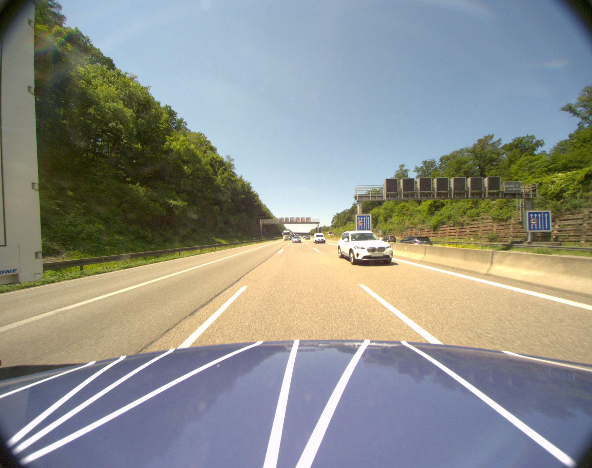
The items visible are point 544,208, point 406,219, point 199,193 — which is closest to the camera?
point 544,208

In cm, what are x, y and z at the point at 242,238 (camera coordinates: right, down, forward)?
(-1350, 66, 5131)

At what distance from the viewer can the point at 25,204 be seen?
2080mm

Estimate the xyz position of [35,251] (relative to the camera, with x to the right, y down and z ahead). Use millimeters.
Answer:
(-2694, 161, 2141)

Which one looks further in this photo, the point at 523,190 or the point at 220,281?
the point at 523,190

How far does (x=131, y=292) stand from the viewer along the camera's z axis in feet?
22.1

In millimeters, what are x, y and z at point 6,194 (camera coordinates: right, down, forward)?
(-2713, -387, 1944)

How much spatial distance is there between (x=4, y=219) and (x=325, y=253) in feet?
53.0

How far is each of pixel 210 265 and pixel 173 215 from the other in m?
18.7

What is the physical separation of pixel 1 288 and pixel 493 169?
86714 millimetres

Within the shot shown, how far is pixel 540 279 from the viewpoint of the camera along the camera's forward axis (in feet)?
17.7

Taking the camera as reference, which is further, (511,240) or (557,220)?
(511,240)

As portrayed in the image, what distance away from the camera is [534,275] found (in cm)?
552

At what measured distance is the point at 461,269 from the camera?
777cm

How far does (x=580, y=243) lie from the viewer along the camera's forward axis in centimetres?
2131

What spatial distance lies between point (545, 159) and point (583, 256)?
40.5m

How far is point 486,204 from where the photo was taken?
33518 millimetres

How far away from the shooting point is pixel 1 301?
1918mm

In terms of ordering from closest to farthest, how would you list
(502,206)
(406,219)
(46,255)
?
(46,255) → (502,206) → (406,219)

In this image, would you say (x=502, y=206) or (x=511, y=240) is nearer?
(x=511, y=240)

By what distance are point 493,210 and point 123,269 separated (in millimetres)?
44929

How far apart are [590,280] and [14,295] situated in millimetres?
9399

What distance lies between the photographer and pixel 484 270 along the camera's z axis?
6.96m
